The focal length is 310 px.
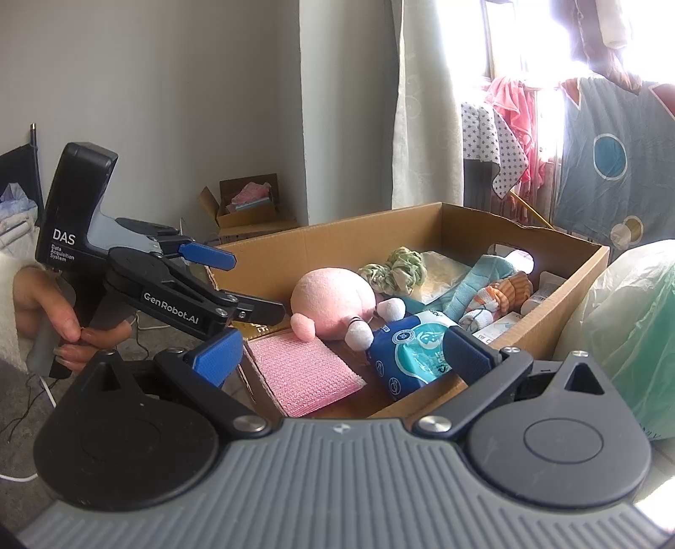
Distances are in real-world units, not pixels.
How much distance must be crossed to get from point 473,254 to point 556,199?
1.518 metres

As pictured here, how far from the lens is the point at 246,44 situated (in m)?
1.213

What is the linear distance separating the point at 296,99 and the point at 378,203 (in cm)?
43.1

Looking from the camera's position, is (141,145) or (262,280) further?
(141,145)

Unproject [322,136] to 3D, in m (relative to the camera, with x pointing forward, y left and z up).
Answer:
(0.865, 0.082, 0.376)

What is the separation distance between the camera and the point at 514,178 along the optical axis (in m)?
1.253

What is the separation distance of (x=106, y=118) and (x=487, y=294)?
1.816 meters

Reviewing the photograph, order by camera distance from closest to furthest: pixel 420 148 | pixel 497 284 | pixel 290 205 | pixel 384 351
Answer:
pixel 384 351 < pixel 497 284 < pixel 420 148 < pixel 290 205

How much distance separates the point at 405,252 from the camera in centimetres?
47.3

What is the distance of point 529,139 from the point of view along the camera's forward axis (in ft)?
5.021

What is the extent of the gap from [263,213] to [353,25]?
720mm

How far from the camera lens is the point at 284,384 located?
0.927 ft

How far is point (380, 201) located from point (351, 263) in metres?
0.603

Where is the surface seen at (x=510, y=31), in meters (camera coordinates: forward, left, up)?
(1.450, -1.066, 1.551)

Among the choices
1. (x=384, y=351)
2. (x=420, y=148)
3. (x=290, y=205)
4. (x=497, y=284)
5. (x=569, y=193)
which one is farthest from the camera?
(x=569, y=193)

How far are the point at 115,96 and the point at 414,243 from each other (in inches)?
65.70

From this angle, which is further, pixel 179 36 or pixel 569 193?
pixel 569 193

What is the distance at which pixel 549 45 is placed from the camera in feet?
4.155

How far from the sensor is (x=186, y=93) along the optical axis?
1.240 metres

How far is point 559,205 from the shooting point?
1.486 metres

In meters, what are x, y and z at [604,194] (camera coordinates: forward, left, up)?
(1.169, -1.282, 0.353)

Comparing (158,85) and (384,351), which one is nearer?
(384,351)

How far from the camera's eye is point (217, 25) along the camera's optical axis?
112.2cm
